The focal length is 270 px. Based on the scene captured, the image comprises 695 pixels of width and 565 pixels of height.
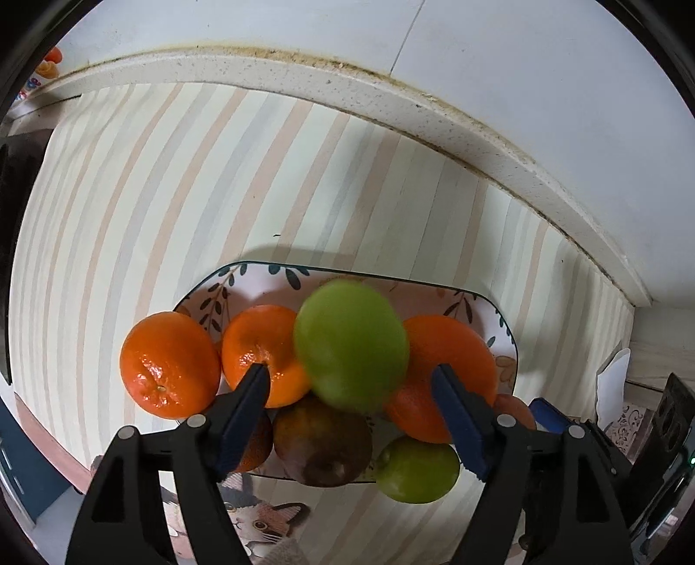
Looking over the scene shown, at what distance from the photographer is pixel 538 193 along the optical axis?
0.196 meters

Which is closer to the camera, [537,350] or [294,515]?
[294,515]

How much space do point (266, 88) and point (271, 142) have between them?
62mm

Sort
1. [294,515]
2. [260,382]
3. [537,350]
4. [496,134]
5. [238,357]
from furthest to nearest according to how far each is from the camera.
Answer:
[537,350], [294,515], [496,134], [238,357], [260,382]

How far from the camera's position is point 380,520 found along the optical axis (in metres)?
0.204

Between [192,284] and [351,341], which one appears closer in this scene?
[351,341]

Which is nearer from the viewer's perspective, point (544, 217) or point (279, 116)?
point (279, 116)

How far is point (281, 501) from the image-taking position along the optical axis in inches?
7.46

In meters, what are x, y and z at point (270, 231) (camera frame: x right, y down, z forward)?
(-0.058, -0.046, 0.187)

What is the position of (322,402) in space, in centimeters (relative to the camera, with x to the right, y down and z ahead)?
(-1.6, 6.4, 15.0)

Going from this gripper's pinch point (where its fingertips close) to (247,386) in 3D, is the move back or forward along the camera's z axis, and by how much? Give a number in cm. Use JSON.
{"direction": "back", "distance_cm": 3.7}

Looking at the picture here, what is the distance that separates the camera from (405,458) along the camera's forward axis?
5.73 inches

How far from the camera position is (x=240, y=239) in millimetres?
183

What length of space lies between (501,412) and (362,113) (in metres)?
0.253

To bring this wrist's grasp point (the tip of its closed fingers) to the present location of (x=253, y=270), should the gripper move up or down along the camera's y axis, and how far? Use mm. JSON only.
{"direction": "up", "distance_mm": 50}

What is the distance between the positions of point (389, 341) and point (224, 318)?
121 mm

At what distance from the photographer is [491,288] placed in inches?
8.45

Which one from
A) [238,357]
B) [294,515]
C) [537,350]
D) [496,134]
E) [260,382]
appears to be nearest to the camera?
[260,382]

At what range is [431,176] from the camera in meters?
0.204

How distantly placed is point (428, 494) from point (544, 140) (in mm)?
277

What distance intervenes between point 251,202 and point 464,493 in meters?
0.361

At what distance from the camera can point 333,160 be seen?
192 mm

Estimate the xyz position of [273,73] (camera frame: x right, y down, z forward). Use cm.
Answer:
(-6.3, -18.2, 15.6)

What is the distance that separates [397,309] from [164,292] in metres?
0.180

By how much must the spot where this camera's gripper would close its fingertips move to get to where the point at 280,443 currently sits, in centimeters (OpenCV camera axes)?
(-4.1, 5.3, 0.7)

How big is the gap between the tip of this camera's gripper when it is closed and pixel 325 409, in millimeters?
38

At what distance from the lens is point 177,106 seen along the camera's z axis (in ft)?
0.547
